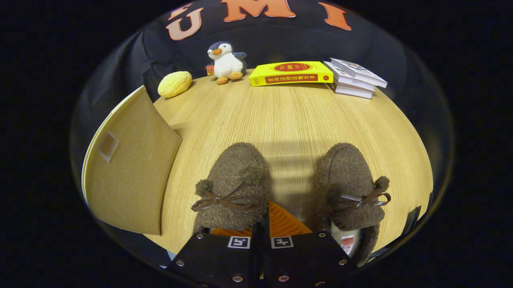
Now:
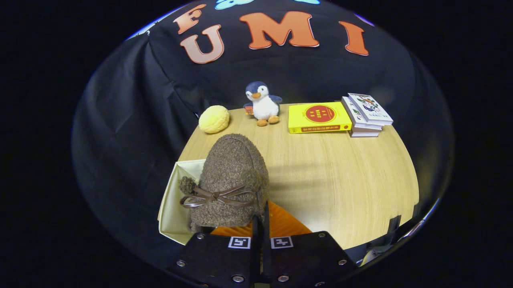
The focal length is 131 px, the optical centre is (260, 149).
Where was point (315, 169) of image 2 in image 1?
[279, 120]
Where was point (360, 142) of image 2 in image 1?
[348, 99]
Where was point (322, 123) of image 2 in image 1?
[293, 72]
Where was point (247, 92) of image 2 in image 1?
[209, 50]
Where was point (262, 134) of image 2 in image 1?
[221, 93]
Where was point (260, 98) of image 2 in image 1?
[221, 55]
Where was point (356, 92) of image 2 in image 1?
[340, 58]
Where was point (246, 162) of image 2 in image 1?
moved
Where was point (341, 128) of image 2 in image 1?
[320, 79]
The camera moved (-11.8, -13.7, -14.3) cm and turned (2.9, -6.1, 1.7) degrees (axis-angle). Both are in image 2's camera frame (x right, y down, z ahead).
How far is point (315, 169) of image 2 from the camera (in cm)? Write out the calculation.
Match in image 1: (279, 120)
Lens distortion: too large to triangulate
Depth ≈ 41.6 cm
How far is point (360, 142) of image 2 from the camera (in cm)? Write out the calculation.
Match in image 1: (348, 99)
Lens distortion: too large to triangulate
Depth ≈ 43.1 cm
